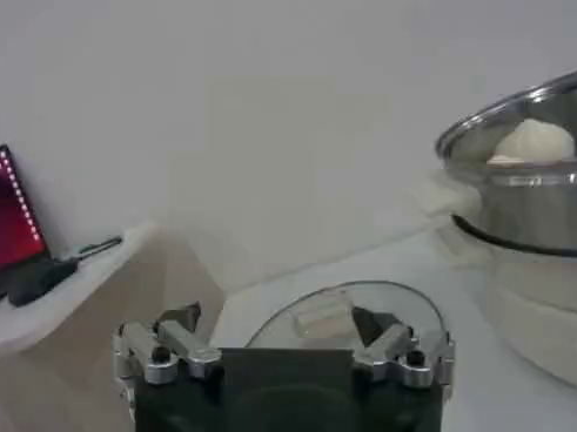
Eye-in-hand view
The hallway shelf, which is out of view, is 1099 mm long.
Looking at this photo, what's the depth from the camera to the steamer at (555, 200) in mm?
271 mm or so.
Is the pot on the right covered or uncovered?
Uncovered
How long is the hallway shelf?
The hallway shelf is 1099 mm long.
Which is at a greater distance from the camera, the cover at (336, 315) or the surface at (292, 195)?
The surface at (292, 195) is farther.
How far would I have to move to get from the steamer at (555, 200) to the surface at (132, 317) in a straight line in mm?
They're about 828 mm apart.
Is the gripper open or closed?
The gripper is open, with its two fingers apart.
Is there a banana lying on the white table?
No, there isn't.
